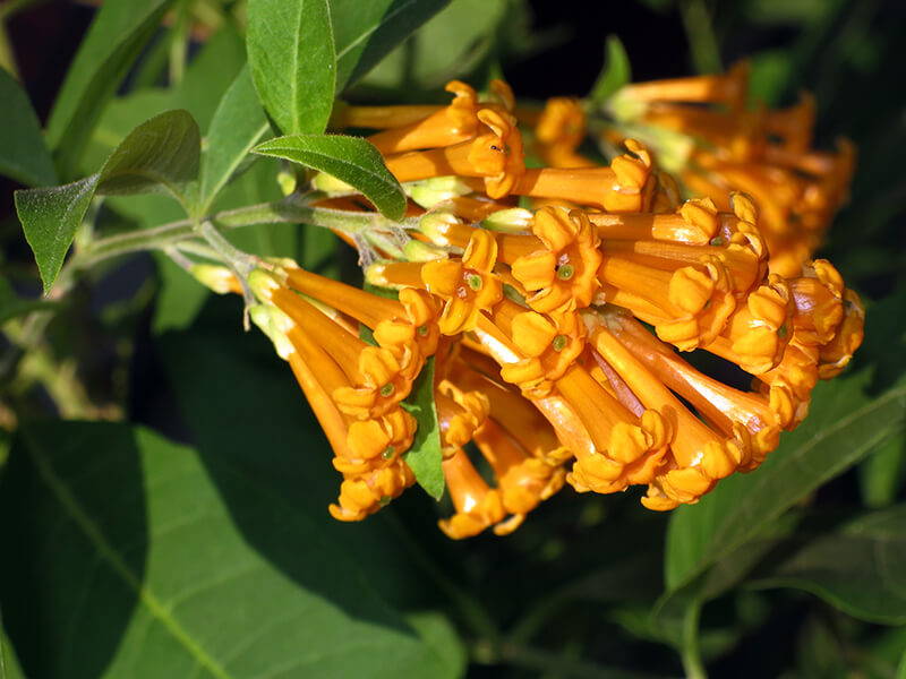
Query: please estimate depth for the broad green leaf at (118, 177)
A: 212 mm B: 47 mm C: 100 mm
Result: A
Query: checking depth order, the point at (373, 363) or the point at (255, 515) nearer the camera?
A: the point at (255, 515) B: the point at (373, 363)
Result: B
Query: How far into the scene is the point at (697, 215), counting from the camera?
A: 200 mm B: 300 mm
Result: A
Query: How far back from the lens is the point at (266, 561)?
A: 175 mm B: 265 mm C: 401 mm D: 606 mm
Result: B
